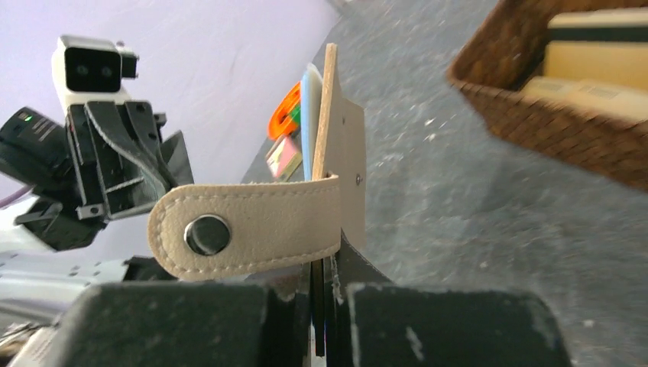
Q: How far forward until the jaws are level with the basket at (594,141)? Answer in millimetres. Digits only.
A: 54
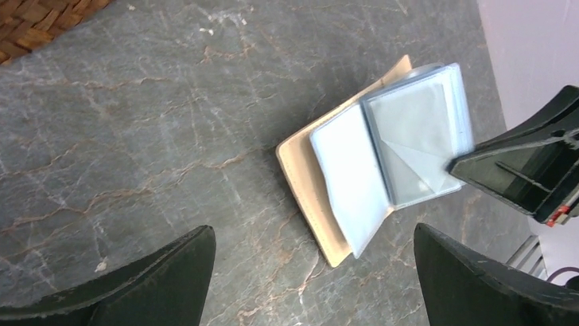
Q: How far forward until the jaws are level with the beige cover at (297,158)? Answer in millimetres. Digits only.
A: 76
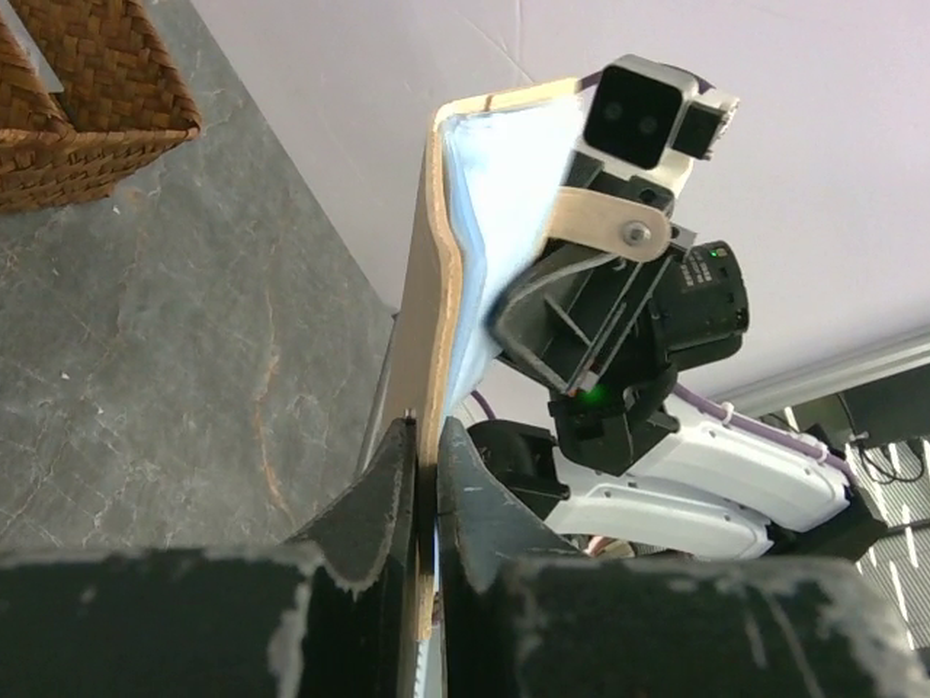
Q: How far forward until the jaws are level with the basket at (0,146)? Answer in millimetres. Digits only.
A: 123
